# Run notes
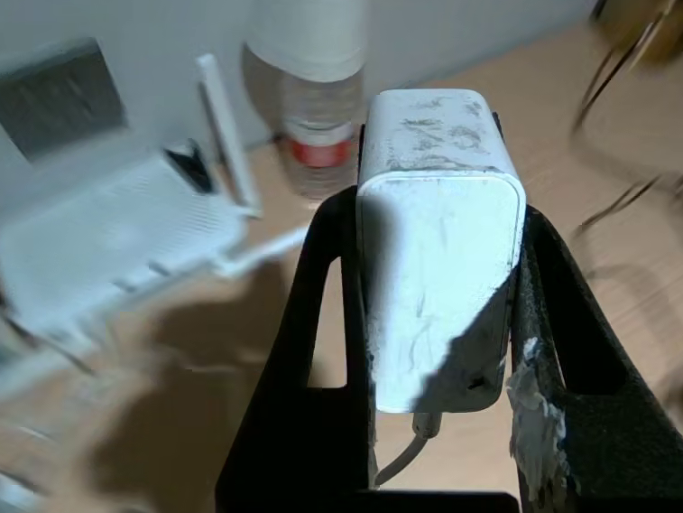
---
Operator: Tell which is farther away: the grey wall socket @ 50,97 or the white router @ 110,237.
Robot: The white router
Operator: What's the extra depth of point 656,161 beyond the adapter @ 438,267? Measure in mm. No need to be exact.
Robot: 601 mm
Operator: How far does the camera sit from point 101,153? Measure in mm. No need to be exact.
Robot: 550 mm
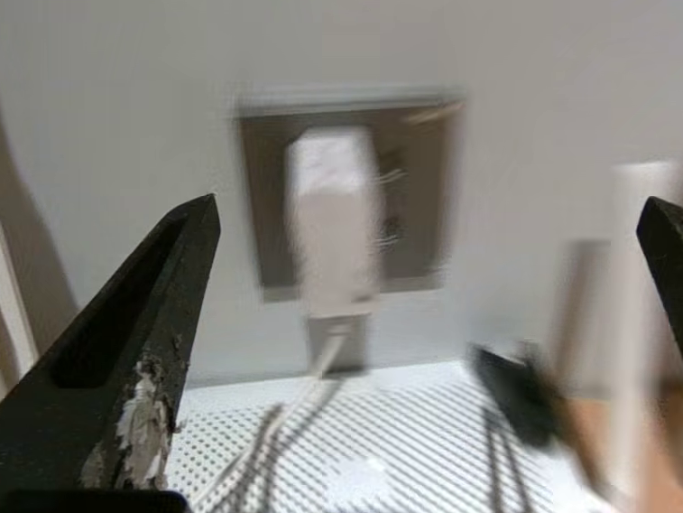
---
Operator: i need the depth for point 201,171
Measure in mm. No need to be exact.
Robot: 254 mm
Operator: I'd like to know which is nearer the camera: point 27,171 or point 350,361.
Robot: Point 27,171
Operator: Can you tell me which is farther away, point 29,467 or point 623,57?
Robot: Point 623,57
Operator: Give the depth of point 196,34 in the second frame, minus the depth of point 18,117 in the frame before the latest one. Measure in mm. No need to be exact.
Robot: -253 mm
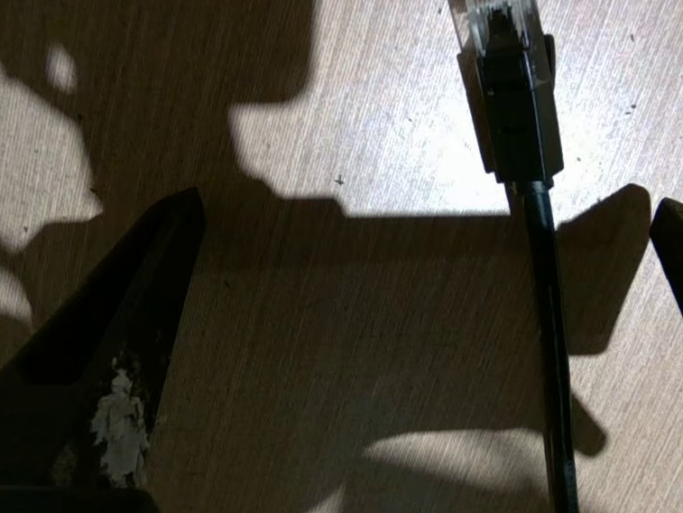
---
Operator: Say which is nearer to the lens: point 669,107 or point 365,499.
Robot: Point 669,107
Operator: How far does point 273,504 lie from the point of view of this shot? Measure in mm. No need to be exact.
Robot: 148 mm
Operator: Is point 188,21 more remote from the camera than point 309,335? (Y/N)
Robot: N
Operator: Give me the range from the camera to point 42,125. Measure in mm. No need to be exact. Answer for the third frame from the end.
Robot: 494 mm
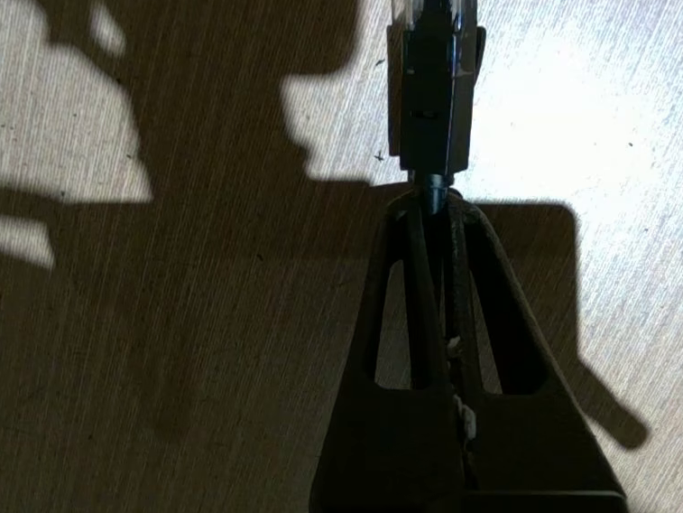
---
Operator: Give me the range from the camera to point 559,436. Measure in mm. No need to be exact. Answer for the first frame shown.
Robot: 75 mm
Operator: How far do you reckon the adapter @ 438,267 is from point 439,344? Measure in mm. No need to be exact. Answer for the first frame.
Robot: 18 mm
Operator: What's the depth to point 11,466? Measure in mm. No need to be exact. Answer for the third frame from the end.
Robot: 64 mm
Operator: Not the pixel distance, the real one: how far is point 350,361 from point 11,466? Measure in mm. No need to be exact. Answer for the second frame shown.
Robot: 281 mm
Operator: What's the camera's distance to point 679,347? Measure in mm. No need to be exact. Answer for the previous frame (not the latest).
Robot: 136 mm
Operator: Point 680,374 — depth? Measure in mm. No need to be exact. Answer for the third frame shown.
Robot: 139 mm
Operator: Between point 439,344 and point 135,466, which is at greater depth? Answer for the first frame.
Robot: Point 135,466
